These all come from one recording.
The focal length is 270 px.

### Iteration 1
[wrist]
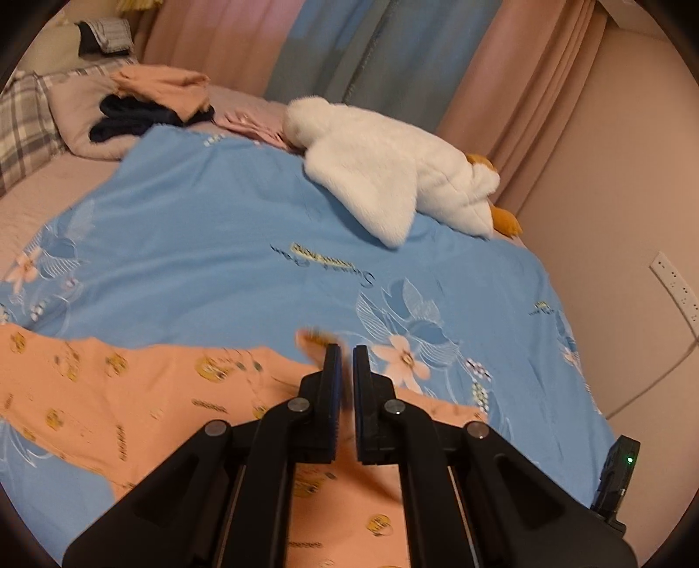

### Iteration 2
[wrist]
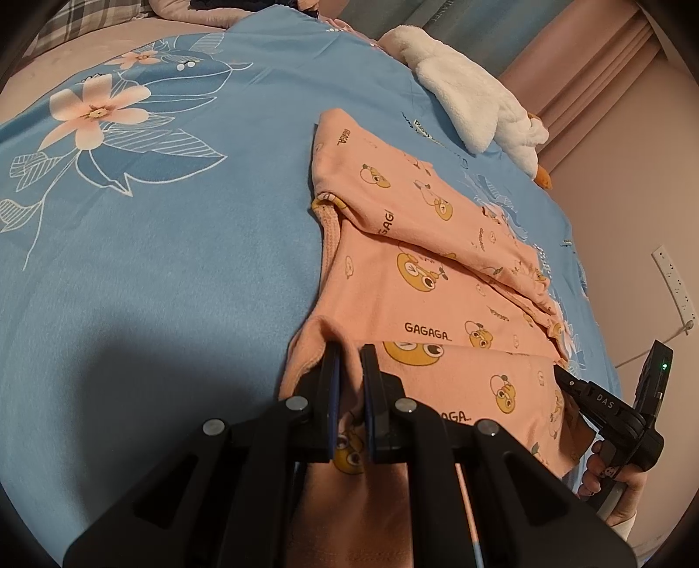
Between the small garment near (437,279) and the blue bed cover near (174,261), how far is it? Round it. roughly 16 cm
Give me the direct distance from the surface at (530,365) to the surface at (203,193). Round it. roughly 24 cm
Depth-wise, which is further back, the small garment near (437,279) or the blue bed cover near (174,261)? the small garment
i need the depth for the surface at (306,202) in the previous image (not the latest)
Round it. roughly 48 cm
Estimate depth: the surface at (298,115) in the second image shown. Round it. roughly 22 cm
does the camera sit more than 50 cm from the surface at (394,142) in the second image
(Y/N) N
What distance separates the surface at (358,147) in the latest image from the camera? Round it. roughly 19 cm
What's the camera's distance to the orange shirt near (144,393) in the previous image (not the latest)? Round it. roughly 18 cm
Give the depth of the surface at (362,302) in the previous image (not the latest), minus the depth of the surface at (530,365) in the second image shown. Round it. 24 cm
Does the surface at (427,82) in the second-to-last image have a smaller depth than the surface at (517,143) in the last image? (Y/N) N
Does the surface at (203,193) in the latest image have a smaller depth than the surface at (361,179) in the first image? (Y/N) Y
